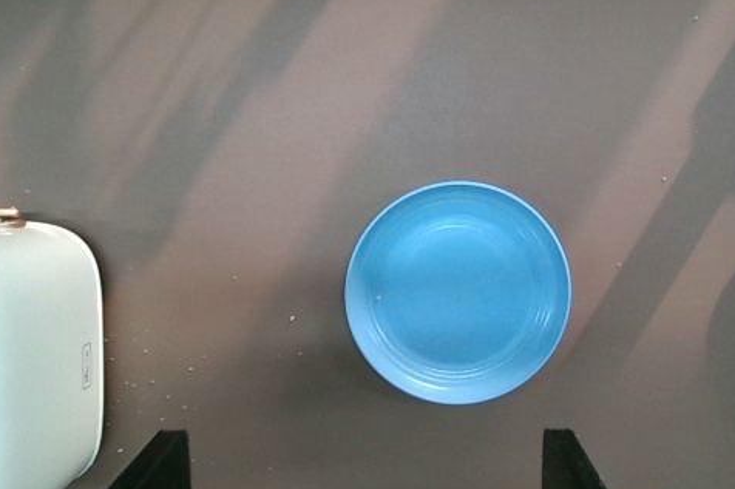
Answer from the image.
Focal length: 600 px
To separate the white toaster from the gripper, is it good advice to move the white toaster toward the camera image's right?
No.
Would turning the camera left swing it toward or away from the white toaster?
Toward.
